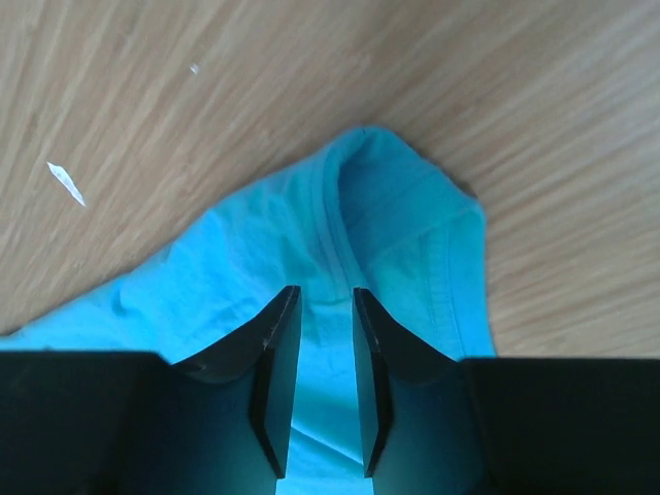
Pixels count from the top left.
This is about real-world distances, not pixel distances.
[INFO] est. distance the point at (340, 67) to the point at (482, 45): 5 cm
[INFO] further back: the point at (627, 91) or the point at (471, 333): the point at (471, 333)
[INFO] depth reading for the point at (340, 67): 14 cm
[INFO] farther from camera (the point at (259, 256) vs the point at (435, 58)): the point at (259, 256)
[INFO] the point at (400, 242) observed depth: 16 cm
